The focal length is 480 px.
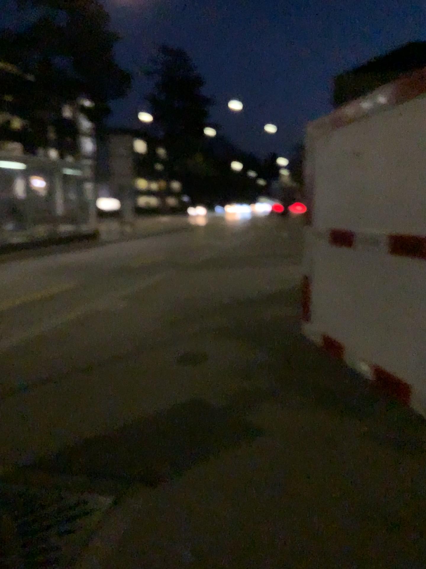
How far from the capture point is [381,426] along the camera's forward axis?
9.53 ft

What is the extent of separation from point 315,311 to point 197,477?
8.98ft

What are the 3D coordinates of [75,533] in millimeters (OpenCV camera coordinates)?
(-576, 1073, 2035)

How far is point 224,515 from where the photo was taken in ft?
6.94

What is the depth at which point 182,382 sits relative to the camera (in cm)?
373

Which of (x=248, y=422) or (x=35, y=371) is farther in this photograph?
(x=35, y=371)

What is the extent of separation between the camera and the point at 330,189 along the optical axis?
14.2 ft

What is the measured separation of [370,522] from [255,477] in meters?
0.58

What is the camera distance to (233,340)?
489cm

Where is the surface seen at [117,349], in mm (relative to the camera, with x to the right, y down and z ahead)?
(-893, 667, 4566)

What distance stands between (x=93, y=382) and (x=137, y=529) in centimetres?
180

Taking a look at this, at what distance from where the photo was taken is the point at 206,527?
205cm

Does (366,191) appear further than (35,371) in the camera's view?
No

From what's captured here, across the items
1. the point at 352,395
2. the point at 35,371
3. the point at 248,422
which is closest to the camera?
the point at 248,422

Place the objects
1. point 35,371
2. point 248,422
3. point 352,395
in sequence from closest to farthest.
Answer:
point 248,422
point 352,395
point 35,371

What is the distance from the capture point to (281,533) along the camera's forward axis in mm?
1991

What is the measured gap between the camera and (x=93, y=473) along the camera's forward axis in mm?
2486

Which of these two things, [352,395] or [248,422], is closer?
[248,422]

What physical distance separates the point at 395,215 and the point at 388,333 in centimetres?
83

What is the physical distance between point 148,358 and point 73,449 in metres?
1.59

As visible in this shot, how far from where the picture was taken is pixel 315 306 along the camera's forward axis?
4832 mm

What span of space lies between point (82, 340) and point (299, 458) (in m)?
2.95

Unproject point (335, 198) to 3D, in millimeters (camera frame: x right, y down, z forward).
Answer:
(1082, -706, 4250)
